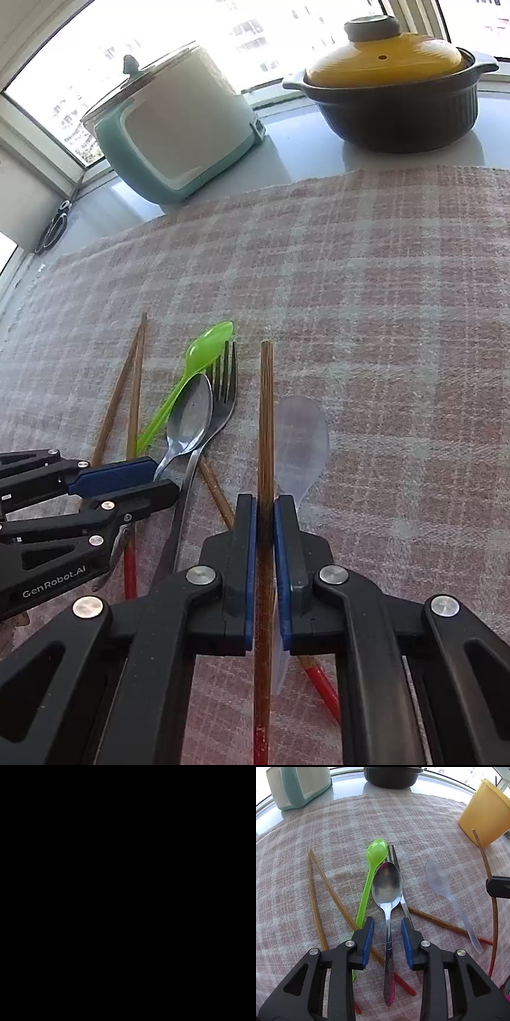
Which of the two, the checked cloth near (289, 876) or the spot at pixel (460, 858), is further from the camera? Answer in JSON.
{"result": "spot at pixel (460, 858)"}
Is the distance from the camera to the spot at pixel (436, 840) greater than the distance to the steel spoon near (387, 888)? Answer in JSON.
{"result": true}
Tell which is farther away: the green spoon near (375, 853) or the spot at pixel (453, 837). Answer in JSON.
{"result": "spot at pixel (453, 837)"}
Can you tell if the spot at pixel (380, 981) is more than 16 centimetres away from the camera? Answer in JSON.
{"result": false}
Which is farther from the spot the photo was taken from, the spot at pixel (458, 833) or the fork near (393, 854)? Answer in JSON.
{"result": "spot at pixel (458, 833)"}
